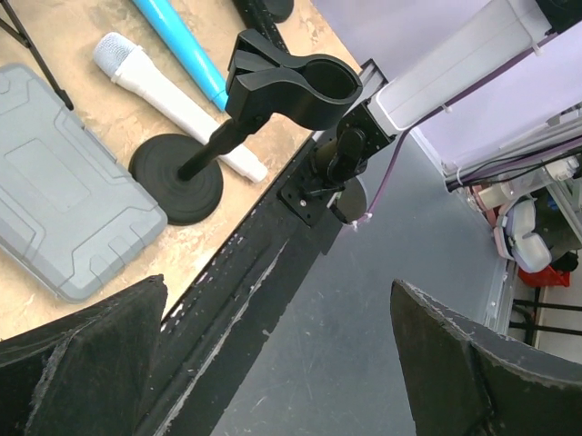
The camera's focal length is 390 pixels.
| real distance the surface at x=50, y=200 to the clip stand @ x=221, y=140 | 15.2 cm. |
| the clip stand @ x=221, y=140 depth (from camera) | 35.7 cm. |
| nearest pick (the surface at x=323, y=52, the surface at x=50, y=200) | The surface at x=50, y=200. |
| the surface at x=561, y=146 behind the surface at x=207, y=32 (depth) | 11.6 cm. |
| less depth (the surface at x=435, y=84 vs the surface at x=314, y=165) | The surface at x=435, y=84. |
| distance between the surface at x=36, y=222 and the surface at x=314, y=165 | 35.7 cm. |
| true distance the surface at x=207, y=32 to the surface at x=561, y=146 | 61.0 cm. |
